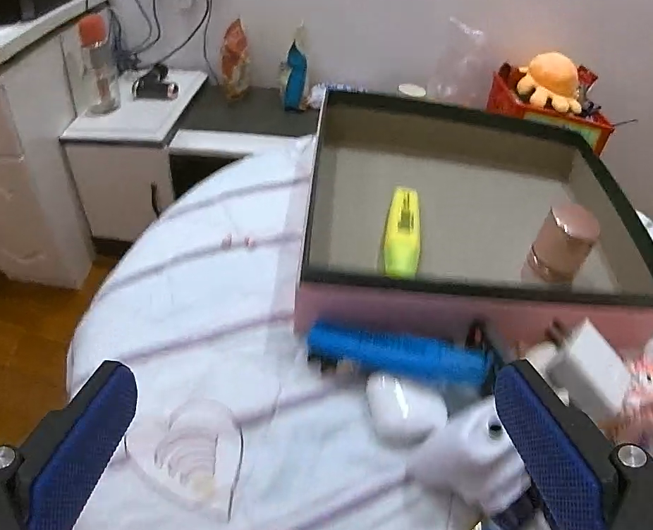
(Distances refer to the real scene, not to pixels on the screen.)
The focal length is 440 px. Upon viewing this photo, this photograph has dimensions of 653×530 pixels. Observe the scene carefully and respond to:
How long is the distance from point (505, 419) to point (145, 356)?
0.695 feet

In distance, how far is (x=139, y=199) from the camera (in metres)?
1.05

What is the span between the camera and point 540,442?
8.4cm

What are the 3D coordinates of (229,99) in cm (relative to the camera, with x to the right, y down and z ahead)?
(-26.8, -45.9, 112.4)

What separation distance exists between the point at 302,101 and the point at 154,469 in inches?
40.93

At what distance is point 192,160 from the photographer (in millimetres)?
975

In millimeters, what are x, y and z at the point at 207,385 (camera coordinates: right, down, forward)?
(-68, 70, 238)

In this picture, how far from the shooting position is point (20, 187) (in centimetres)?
84.0

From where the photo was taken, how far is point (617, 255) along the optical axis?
0.33 m

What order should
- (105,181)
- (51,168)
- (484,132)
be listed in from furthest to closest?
1. (105,181)
2. (51,168)
3. (484,132)

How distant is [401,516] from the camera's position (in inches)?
7.79

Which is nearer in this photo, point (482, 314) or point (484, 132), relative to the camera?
point (482, 314)

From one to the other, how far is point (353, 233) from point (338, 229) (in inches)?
0.50

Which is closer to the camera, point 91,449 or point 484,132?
point 91,449

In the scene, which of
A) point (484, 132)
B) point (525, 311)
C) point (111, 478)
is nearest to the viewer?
point (111, 478)

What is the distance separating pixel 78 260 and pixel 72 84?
49.6cm

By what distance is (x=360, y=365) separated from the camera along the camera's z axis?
0.829 feet

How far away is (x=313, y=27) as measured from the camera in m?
1.07

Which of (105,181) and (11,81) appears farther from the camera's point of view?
(105,181)

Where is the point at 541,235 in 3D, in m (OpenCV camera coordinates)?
(0.167, -0.021, 0.308)

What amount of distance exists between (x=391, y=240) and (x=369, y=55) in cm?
99.0

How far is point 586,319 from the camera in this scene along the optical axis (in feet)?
0.83

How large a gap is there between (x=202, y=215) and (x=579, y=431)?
1.025 feet
